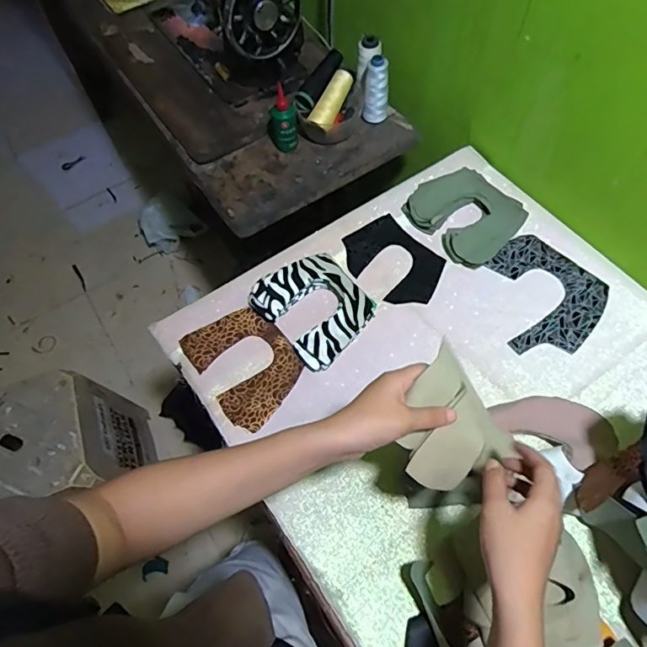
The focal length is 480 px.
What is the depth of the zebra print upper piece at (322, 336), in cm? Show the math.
Edge pixels: (260, 278), (337, 357)
Real span ≈ 16.0 cm
Span in the image = √((337 - 260)² + (357 - 278)²) = 110 px
Distance from the camera = focal length · real span / span in the image = 480 · 16.0 / 110 = 69.8 cm
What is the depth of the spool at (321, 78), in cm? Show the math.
Edge pixels: (338, 50), (298, 110)
Real span ≈ 12.8 cm
Span in the image = √((338 - 298)² + (110 - 50)²) = 72 px
Distance from the camera = focal length · real span / span in the image = 480 · 12.8 / 72 = 85.3 cm
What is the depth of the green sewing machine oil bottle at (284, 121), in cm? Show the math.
Edge pixels: (279, 81), (284, 153)
Real span ≈ 12.5 cm
Span in the image = √((284 - 279)² + (153 - 81)²) = 72 px
Distance from the camera = focal length · real span / span in the image = 480 · 12.5 / 72 = 83.3 cm
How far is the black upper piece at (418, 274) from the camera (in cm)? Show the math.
Edge pixels: (348, 235), (429, 301)
Real span ≈ 16.2 cm
Span in the image = √((429 - 348)² + (301 - 235)²) = 104 px
Distance from the camera = focal length · real span / span in the image = 480 · 16.2 / 104 = 74.8 cm
